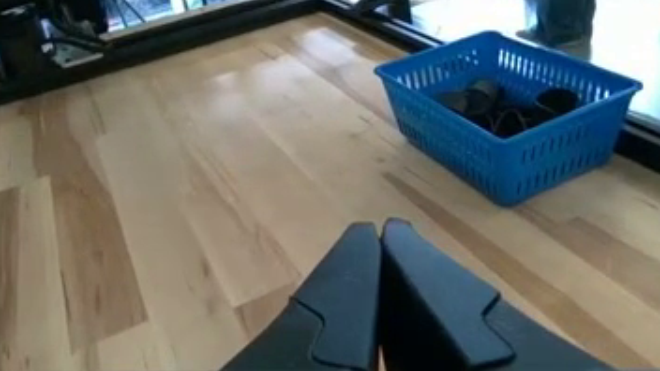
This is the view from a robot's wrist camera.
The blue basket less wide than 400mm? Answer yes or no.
yes
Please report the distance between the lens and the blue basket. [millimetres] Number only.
354
